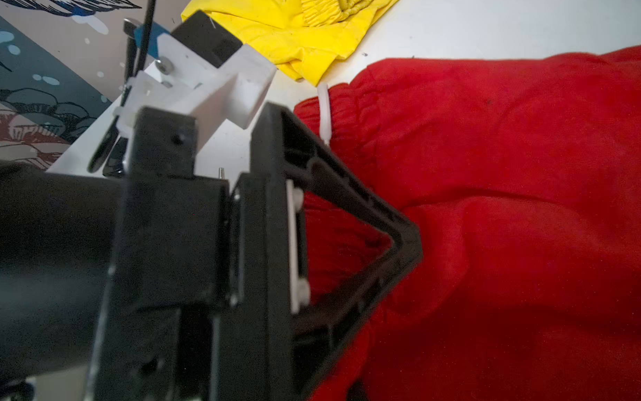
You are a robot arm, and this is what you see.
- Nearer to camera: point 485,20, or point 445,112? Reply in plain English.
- Between point 485,20 and point 445,112, the one more in the foreground is point 445,112.
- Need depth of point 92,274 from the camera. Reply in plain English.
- The distance between the lens and point 92,274 is 6.1 cm.
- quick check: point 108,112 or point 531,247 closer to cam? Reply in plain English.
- Of point 108,112 and point 531,247, the one in front from the camera's view is point 531,247.
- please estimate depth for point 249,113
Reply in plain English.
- The depth at point 249,113 is 12.5 cm.
